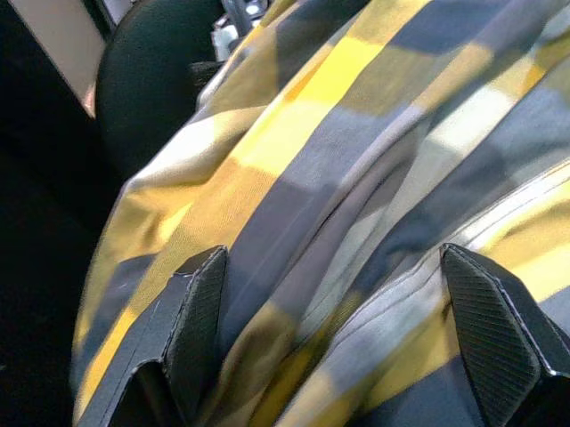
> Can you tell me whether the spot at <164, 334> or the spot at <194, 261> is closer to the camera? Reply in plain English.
Of the two, the spot at <164, 334> and the spot at <194, 261>, the one nearest the camera is the spot at <164, 334>.
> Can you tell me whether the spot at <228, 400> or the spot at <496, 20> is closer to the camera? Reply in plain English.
Of the two, the spot at <228, 400> and the spot at <496, 20>, the one nearest the camera is the spot at <228, 400>.
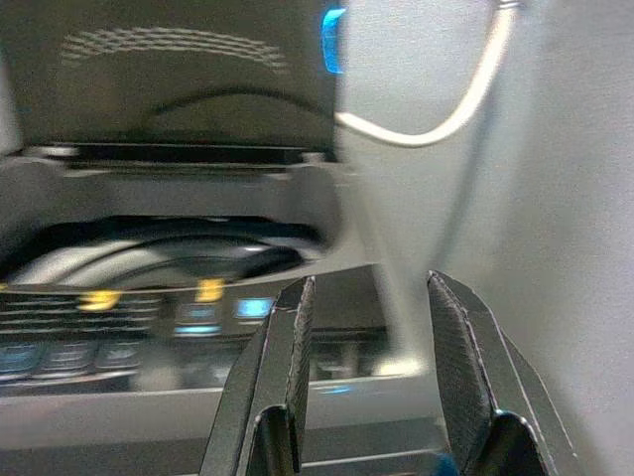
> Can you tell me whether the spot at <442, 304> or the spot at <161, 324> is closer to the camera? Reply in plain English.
Of the two, the spot at <442, 304> and the spot at <161, 324>, the one nearest the camera is the spot at <442, 304>.
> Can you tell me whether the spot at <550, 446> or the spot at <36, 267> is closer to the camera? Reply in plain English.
Of the two, the spot at <550, 446> and the spot at <36, 267>, the one nearest the camera is the spot at <550, 446>.
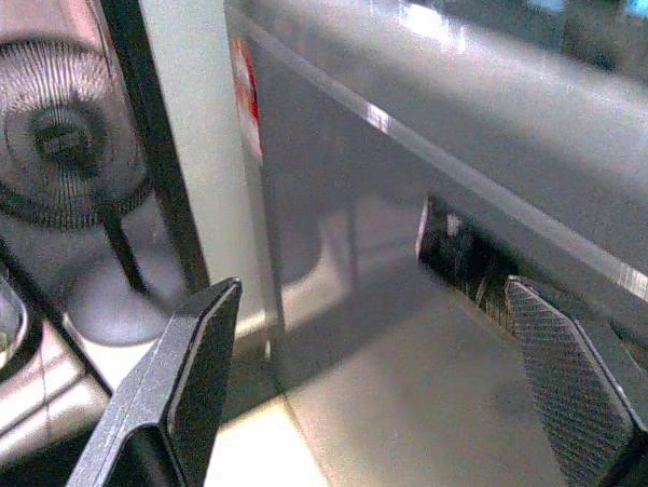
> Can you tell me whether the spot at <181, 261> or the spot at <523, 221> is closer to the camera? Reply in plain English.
Of the two, the spot at <181, 261> and the spot at <523, 221>, the one nearest the camera is the spot at <523, 221>.
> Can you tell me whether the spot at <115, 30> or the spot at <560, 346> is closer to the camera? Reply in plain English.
Of the two, the spot at <115, 30> and the spot at <560, 346>, the one nearest the camera is the spot at <560, 346>.
